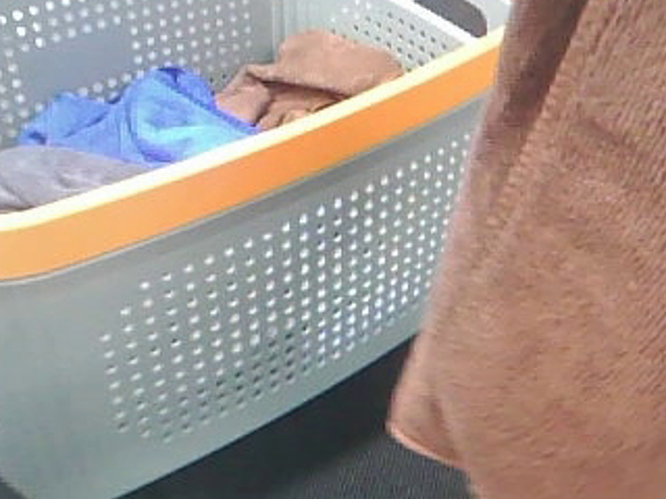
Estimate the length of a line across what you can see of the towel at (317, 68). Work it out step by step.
Actual size ≈ 10.8 cm
Opposite edges: (223, 107), (369, 47)
Size in the image = √((369 − 223)² + (107 − 47)²) = 158 px
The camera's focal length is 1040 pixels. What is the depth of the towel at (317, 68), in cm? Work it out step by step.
Distance = focal length × actual size ÷ size in the image = 1040 × 10.8 ÷ 158 = 71.1 cm
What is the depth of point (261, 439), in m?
0.554
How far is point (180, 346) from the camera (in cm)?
46.2
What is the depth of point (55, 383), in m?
0.426
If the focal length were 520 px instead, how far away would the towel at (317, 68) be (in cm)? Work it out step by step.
Distance = focal length × actual size ÷ size in the image = 520 × 10.8 ÷ 158 = 35.5 cm
